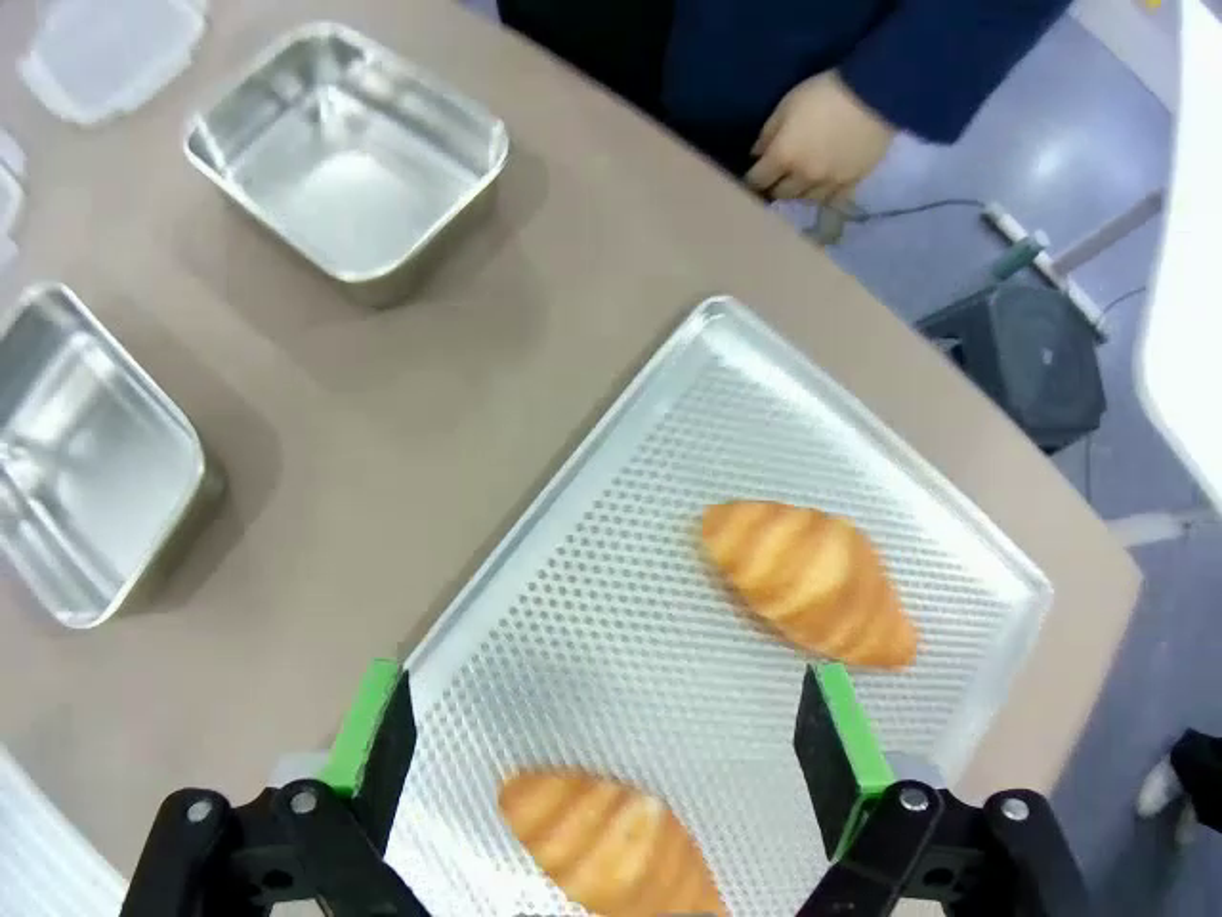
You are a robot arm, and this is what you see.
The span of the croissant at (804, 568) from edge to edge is 0.069 m.
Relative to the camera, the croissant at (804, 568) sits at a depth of 0.337 m.
